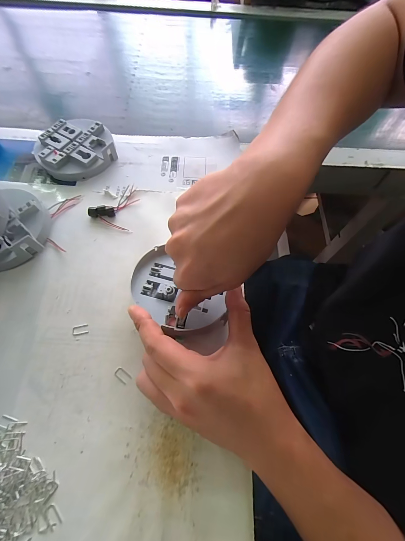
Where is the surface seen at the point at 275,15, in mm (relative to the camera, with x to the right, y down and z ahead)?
(164, -569, 576)

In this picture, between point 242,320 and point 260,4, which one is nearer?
point 242,320

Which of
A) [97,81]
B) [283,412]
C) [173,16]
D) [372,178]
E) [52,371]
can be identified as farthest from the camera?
[173,16]

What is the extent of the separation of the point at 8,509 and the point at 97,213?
0.938ft

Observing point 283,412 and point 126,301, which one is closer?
point 283,412

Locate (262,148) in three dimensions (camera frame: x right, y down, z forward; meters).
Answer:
(0.045, -0.091, 0.193)

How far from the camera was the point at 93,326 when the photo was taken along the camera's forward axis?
271 mm

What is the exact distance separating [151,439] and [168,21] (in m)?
0.764

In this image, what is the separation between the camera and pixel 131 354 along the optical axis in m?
0.260

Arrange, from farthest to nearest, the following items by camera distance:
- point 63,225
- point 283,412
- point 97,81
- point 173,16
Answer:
point 173,16 → point 97,81 → point 63,225 → point 283,412

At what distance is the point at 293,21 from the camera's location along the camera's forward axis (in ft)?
1.894

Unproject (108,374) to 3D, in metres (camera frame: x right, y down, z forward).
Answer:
(-0.092, 0.102, 0.252)

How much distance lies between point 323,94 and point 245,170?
0.094 metres

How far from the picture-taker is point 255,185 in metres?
0.179

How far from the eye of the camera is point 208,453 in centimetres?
22.8

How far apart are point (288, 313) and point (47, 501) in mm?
342

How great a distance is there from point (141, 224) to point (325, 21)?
2.187 ft

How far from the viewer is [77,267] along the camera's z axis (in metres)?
0.296

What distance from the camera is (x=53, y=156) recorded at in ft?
1.098

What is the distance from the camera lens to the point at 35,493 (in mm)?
211

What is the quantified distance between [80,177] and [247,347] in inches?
11.94

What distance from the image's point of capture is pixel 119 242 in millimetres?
313

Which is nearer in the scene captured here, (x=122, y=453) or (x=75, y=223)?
(x=122, y=453)
